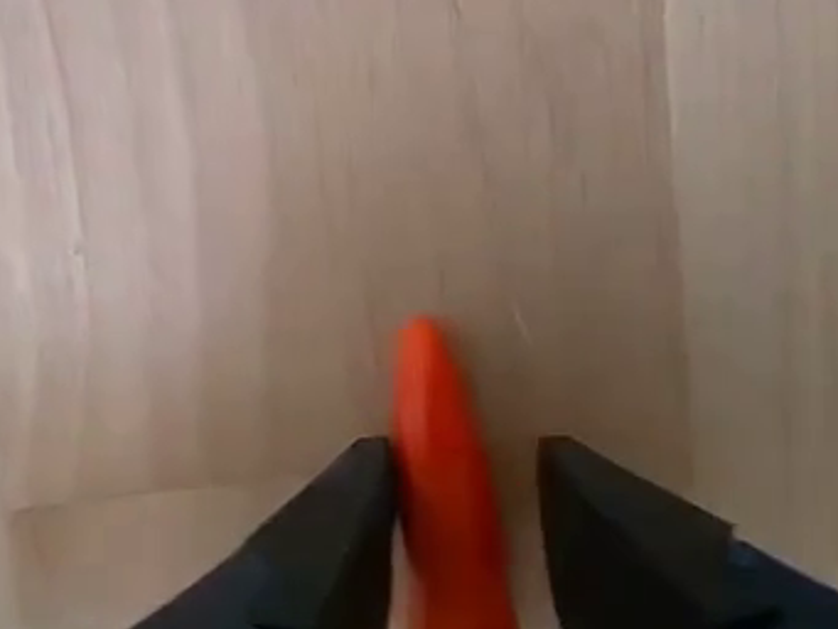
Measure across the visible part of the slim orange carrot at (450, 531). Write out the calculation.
True span ~ 1.2 cm
Edge pixels: (405, 536), (503, 526)
Span in the image = sqrt((503 - 405)**2 + (536 - 526)**2) = 99 px
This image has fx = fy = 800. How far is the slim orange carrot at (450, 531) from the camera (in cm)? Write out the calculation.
Depth = focal length * true span / span in the image = 800 * 1.2 / 99 = 9.7 cm
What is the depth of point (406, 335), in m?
0.098
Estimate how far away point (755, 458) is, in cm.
10.6
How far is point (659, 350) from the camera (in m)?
0.103
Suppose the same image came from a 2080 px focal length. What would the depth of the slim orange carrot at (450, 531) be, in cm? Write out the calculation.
Depth = focal length * true span / span in the image = 2080 * 1.2 / 99 = 25.2 cm
